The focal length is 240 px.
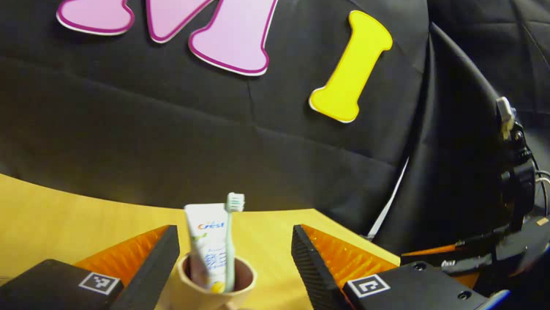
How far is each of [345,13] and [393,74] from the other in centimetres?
27.1

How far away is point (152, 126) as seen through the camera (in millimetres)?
342

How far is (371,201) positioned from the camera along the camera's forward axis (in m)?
0.789

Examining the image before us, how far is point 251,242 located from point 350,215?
47.9 centimetres

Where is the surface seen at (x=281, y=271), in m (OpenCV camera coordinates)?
(0.018, 0.207, 0.326)

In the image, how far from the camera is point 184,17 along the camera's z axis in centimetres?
28.1

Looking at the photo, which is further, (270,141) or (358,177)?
(358,177)

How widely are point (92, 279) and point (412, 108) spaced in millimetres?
897

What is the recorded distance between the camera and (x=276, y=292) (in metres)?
0.271

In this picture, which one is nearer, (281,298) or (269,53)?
(281,298)

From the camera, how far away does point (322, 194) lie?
2.076 feet

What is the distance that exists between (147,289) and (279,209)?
49.7 cm

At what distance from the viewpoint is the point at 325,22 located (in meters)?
0.432

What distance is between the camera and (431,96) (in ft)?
2.282

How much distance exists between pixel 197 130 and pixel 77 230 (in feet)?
0.925

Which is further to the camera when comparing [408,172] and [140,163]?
[408,172]

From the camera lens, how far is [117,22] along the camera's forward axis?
224 mm

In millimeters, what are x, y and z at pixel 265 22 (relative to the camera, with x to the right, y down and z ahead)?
(-9, -271, 363)

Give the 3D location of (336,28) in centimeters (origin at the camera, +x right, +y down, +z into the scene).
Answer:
(15.4, -31.7, 45.3)

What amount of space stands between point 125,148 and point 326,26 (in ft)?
1.620

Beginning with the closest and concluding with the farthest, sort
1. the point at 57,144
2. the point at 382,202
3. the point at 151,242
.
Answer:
the point at 151,242, the point at 57,144, the point at 382,202

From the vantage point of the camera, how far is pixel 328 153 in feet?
1.907

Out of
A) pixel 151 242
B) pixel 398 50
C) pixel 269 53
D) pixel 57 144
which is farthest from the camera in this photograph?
pixel 398 50
